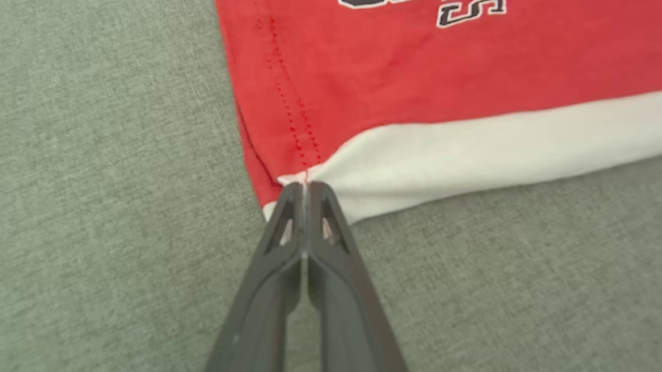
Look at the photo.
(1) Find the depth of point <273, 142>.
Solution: I'd estimate 11.3 cm.
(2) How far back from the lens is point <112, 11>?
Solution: The depth is 13.2 cm.
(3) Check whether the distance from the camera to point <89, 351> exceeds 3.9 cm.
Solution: yes
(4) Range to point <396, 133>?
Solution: It's 11.5 cm away.
